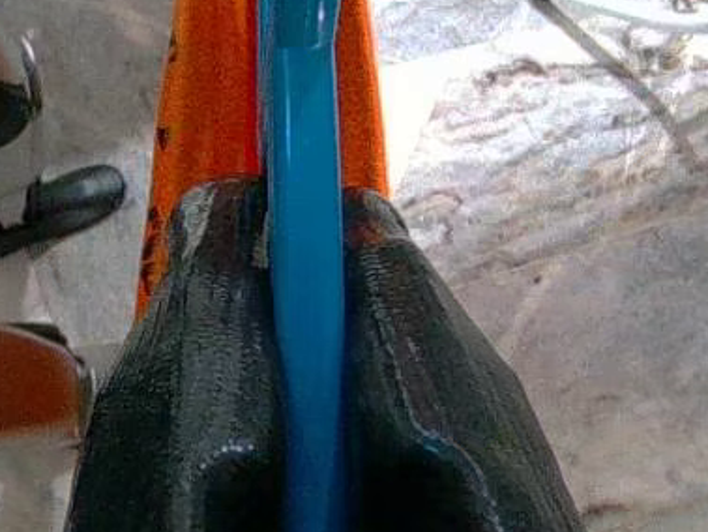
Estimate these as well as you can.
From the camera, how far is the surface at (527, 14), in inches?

approximately 41.6 inches

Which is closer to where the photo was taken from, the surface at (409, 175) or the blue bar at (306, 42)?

the blue bar at (306, 42)

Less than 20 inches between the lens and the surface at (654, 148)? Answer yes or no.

no

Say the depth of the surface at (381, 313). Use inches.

approximately 2.7 inches

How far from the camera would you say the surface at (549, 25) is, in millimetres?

approximately 1057 millimetres

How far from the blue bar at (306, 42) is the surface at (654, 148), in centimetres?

approximately 103.5 centimetres

